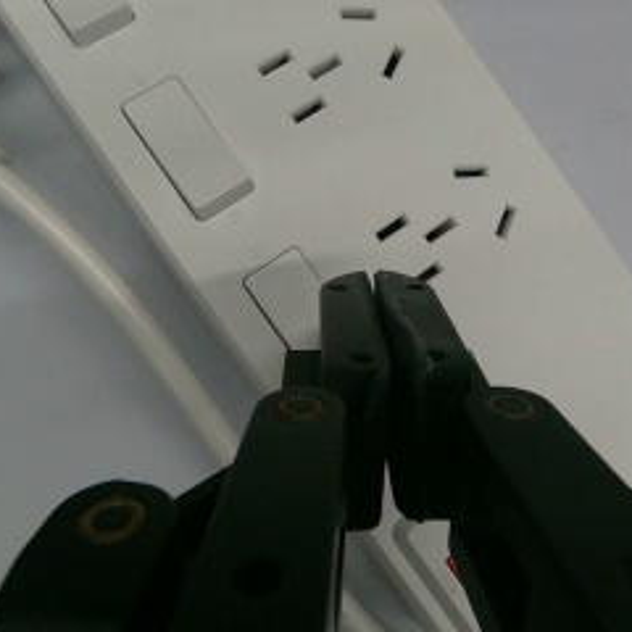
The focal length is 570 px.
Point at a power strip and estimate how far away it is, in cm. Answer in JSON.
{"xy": [317, 151], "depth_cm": 12.3}
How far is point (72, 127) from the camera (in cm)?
12.1
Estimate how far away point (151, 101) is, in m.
0.12
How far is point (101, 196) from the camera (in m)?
0.14
